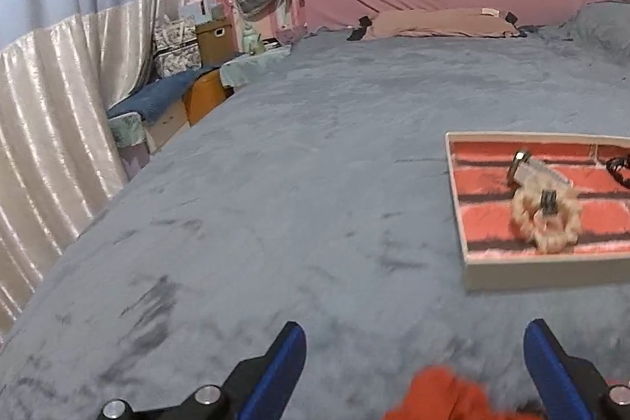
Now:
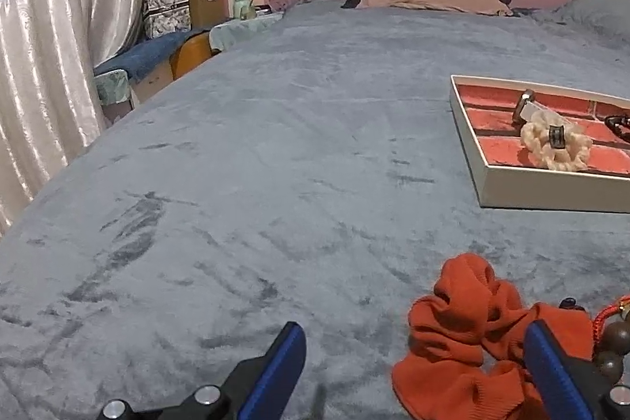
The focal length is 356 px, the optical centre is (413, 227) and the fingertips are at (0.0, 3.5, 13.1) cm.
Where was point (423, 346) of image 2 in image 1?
out of view
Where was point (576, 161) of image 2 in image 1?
[566, 232]
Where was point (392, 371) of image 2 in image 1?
out of view
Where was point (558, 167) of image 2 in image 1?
[547, 243]
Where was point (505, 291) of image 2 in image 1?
[471, 397]
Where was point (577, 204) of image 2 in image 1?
[565, 282]
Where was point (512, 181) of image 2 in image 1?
[495, 273]
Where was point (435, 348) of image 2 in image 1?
out of view
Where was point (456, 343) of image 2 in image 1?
out of view
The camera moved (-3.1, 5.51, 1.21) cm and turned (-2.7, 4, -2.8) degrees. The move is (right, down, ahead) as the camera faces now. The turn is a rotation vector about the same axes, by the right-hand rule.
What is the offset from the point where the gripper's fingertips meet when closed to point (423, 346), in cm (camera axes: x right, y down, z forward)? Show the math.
Same point in image 1: out of view, so can't triangulate
Estimated depth ≈ 15.5 cm
Right of the camera ≈ 0.4 cm
Down from the camera ≈ 5.4 cm
From the fingertips = (right, down, depth) − fingertips = (0.4, 5.4, 15.5) − (0.0, 3.5, 13.1) = (0.4, 1.9, 2.4) cm
Would closing now pinch that exact spot? no
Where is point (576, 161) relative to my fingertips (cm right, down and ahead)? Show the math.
Same point in image 1: (566, 232)
Lens distortion: too large to triangulate
Estimated depth ≈ 28.8 cm
Right of the camera ≈ 14.4 cm
Down from the camera ≈ -5.9 cm
From the fingertips = (right, down, depth) − fingertips = (14.4, -5.9, 28.8) − (0.0, 3.5, 13.1) = (14.4, -9.4, 15.7) cm
Would closing now pinch that exact spot? no
